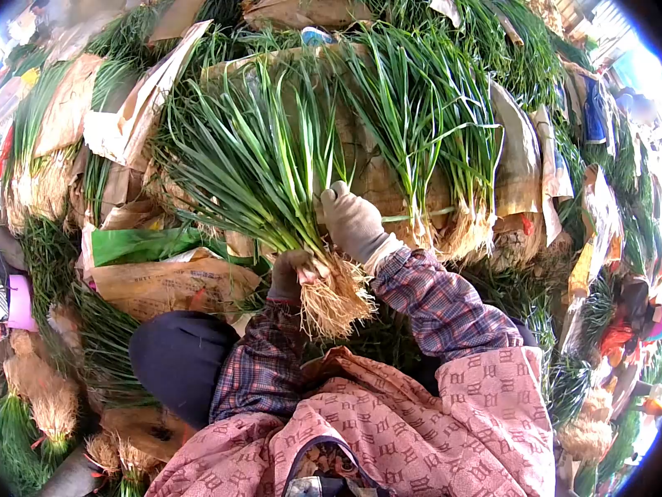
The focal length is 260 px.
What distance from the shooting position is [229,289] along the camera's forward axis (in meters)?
0.64

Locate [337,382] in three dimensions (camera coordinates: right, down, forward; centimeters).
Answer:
(1.4, 21.9, 37.5)

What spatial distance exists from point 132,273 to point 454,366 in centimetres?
68.4

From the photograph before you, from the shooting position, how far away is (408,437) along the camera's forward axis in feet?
0.60

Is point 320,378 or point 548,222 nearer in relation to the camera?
point 320,378

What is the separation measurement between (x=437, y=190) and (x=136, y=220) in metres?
0.74

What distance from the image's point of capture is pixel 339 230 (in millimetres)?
368

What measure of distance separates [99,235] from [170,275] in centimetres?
23.0

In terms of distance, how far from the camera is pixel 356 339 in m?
0.62

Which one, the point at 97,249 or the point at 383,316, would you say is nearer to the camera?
the point at 97,249

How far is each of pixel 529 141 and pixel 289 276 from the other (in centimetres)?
68.8

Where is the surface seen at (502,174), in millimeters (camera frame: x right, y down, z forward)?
(436, -186, 518)

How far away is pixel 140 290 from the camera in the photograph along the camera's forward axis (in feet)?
1.82

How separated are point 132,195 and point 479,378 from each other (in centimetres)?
76.9

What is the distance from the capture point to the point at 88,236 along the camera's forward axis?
378mm

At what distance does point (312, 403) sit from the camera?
0.28 m

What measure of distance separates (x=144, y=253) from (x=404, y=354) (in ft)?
2.44

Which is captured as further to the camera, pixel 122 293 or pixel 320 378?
pixel 122 293

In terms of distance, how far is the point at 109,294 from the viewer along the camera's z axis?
0.47 meters

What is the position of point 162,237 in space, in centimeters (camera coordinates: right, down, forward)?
(-38.7, -2.6, 49.2)

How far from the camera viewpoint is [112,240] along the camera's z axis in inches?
16.54
